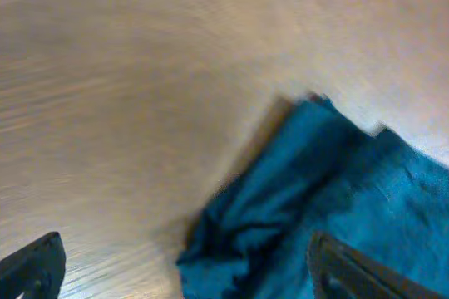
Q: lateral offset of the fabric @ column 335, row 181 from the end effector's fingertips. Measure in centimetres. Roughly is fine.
right by 15
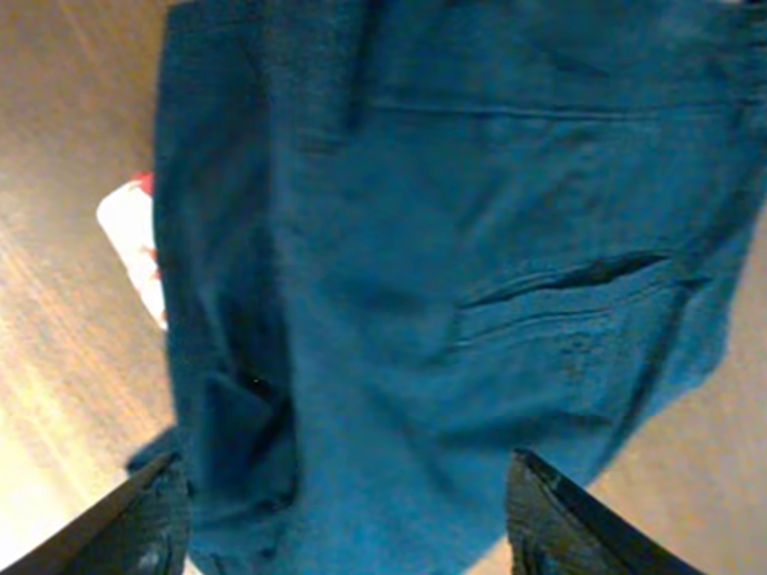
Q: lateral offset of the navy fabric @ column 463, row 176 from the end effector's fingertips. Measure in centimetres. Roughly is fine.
right by 6
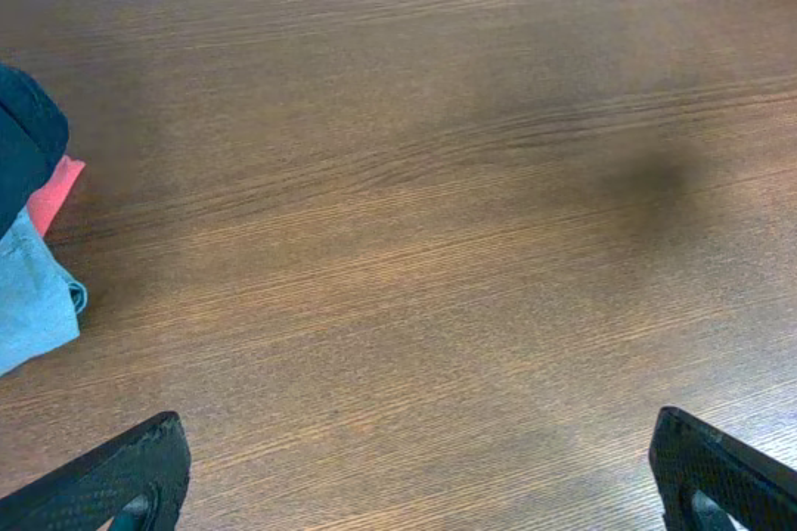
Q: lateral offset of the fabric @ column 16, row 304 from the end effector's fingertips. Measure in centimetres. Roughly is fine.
left by 23
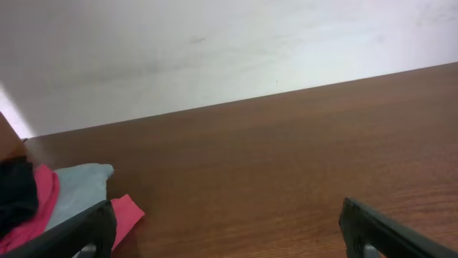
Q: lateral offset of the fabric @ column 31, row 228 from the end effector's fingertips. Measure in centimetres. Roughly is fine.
left by 25
